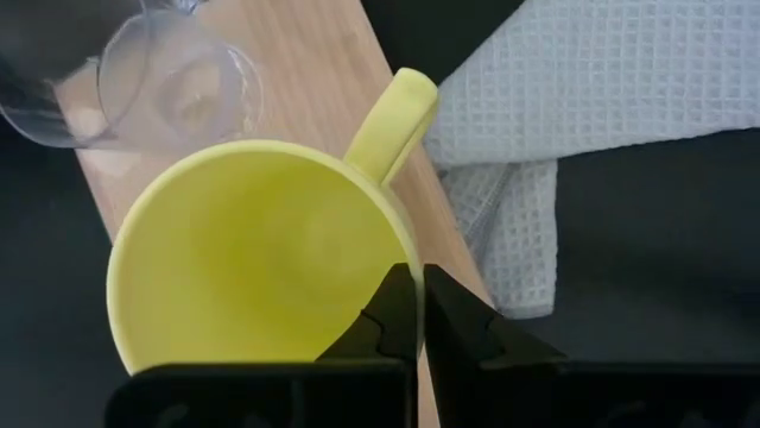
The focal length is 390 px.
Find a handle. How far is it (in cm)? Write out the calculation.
Location: (392, 117)
Edge pixels: (372, 109), (419, 142)
Apparent size = √((419 - 372)² + (142 - 109)²) = 57 px
True size ≈ 1.7 cm
Depth = focal length × true size / apparent size = 390 × 1.7 / 57 = 11.6 cm
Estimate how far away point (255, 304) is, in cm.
13.3
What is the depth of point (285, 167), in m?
0.113
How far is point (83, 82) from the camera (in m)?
0.253
